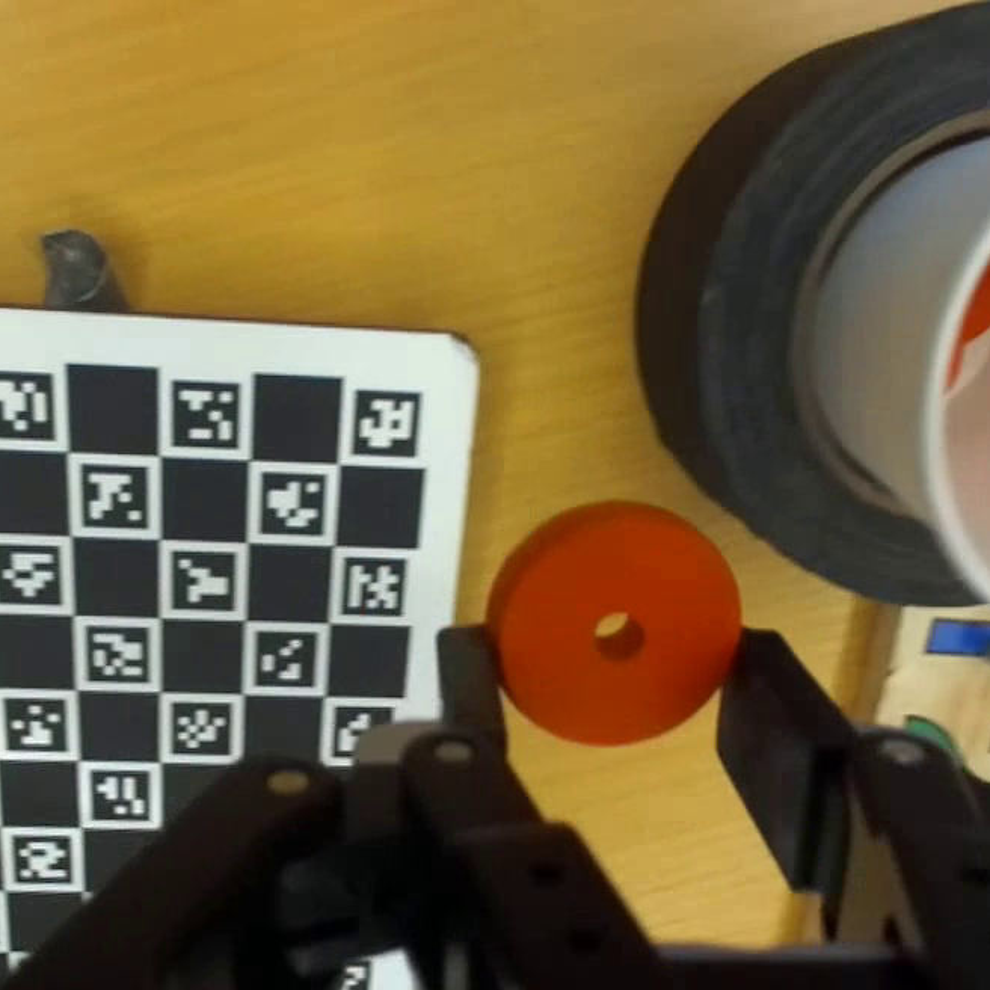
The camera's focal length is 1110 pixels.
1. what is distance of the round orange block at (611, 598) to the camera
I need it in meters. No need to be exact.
0.16 meters
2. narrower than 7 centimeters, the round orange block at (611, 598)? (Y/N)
Y
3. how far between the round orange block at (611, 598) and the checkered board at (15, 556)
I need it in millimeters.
153 millimeters
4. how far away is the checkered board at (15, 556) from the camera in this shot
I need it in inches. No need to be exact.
10 inches
